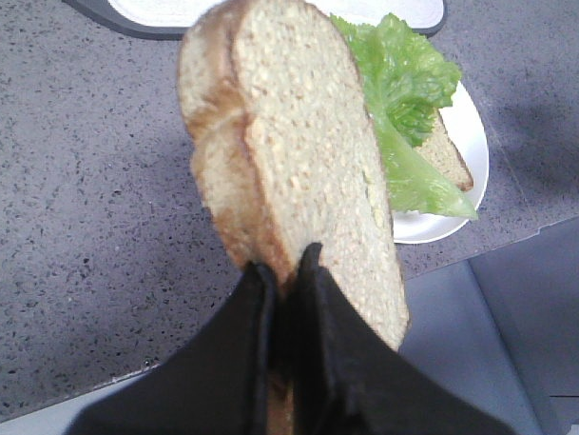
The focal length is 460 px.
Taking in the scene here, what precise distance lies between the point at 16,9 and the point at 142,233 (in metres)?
0.158

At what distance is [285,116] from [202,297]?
0.171 metres

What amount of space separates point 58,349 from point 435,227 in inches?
9.69

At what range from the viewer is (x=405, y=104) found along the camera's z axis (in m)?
0.319

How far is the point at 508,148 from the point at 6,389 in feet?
1.302

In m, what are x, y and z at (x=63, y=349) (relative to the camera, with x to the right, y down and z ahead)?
(-0.110, 0.064, 0.233)

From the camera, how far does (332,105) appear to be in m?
0.142

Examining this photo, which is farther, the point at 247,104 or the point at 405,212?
the point at 405,212

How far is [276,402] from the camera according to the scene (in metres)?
0.108

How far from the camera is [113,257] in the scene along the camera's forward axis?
0.255m

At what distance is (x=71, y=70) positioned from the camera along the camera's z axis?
0.279 m

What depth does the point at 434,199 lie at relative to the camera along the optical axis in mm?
289

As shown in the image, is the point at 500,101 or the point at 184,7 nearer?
the point at 184,7

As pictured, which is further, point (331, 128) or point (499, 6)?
point (499, 6)

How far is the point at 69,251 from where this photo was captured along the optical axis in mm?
248

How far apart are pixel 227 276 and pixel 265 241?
17.3 cm

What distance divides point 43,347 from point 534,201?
37.5 cm

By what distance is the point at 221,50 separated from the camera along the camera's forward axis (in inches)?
4.10

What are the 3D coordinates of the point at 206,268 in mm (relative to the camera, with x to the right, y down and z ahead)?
(-48, 30, 272)

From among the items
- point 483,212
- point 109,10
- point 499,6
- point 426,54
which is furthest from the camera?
point 499,6

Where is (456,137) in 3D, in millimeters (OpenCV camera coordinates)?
(136, -65, 376)

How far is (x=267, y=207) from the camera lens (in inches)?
4.18

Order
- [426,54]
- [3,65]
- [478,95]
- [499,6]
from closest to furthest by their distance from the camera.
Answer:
[3,65]
[426,54]
[478,95]
[499,6]
